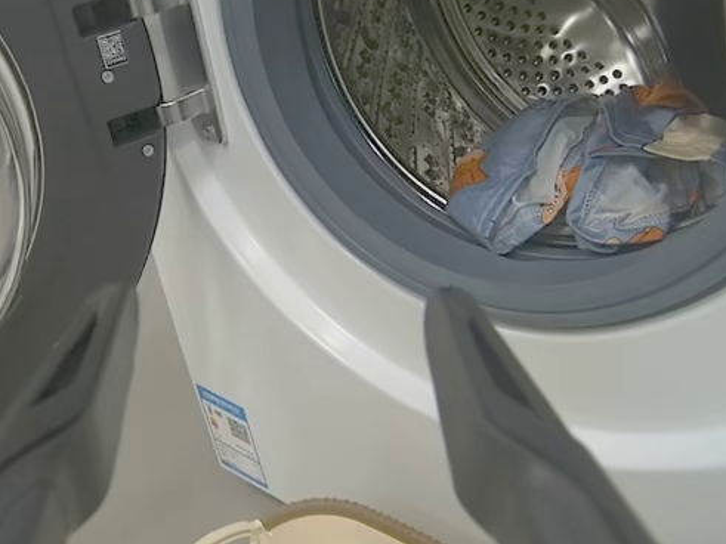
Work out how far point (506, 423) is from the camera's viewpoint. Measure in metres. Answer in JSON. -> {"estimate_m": 0.083}
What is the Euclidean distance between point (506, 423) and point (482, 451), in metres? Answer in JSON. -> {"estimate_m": 0.005}
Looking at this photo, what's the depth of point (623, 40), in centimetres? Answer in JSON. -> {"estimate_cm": 67.4}
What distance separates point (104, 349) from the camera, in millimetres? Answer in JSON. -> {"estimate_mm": 89}
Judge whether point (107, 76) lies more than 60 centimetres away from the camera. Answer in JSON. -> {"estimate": false}
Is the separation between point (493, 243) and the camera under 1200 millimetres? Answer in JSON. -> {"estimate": true}
